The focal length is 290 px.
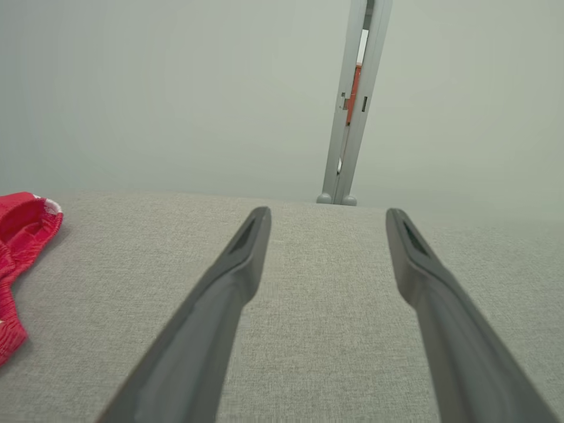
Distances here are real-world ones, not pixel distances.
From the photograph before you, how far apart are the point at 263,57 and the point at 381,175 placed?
1.343 feet

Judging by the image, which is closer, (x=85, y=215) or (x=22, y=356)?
(x=22, y=356)

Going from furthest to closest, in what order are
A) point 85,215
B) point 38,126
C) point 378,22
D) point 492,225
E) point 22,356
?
point 38,126 → point 378,22 → point 492,225 → point 85,215 → point 22,356

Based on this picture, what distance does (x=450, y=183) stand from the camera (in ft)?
2.475

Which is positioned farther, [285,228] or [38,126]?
[38,126]

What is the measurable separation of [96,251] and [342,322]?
254mm

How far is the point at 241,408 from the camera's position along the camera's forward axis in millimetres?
186

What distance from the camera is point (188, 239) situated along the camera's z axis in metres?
0.332

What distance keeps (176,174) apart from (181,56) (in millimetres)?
275

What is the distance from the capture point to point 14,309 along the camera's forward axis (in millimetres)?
234

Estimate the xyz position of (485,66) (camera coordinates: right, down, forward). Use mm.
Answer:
(480, -345, 602)

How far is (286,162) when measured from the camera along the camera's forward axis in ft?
2.382

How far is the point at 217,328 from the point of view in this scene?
0.067m

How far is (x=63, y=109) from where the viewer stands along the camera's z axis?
669 mm

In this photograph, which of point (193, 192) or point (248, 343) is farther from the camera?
point (193, 192)

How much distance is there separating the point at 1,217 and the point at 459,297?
0.381 meters

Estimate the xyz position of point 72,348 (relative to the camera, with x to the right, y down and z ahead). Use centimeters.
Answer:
(-14.8, 9.7, 21.7)

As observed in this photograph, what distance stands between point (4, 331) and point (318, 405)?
211 mm

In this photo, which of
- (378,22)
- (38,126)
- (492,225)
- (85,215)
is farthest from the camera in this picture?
(38,126)

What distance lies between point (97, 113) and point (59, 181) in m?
0.217

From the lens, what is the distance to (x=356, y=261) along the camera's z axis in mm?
312

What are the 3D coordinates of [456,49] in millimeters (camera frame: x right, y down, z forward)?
(396, -370, 586)

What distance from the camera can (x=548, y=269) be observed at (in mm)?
323
